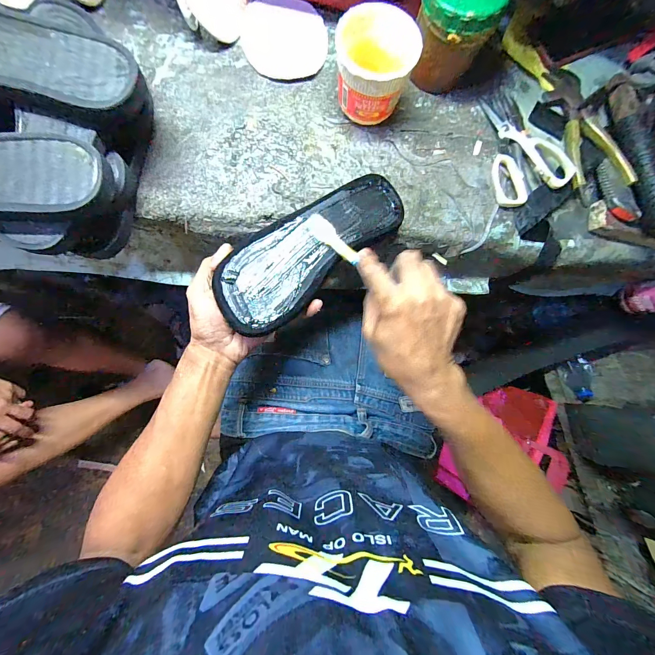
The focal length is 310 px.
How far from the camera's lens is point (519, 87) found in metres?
0.43

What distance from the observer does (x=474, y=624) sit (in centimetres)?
19.1

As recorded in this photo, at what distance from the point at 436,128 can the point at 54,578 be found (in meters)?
0.64

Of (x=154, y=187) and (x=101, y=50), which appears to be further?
(x=154, y=187)

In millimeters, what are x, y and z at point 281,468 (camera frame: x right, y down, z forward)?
(-57, 177, 384)

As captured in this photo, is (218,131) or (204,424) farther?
(218,131)

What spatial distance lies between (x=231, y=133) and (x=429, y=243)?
298 mm

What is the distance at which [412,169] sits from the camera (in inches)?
16.45

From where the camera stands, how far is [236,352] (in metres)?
0.35

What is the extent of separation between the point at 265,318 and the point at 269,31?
38.5cm

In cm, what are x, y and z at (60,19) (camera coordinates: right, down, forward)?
(-26.8, -30.8, 30.7)

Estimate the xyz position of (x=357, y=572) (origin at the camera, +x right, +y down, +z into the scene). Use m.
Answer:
(0.022, 0.178, 0.222)

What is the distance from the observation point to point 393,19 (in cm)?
33.4

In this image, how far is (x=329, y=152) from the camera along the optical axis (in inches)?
15.96

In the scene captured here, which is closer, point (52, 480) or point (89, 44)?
point (89, 44)

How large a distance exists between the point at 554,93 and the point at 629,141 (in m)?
0.12

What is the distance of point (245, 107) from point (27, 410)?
618 millimetres

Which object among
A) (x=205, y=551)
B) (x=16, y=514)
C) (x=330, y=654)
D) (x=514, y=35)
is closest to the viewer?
(x=330, y=654)

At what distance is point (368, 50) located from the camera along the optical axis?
0.34m

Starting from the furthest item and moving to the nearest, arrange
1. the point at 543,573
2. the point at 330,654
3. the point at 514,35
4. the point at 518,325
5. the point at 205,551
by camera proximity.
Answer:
the point at 518,325
the point at 514,35
the point at 543,573
the point at 205,551
the point at 330,654

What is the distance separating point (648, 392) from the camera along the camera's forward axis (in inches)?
26.02

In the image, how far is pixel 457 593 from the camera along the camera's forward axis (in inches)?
8.28

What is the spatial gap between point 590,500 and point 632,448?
7.84 inches
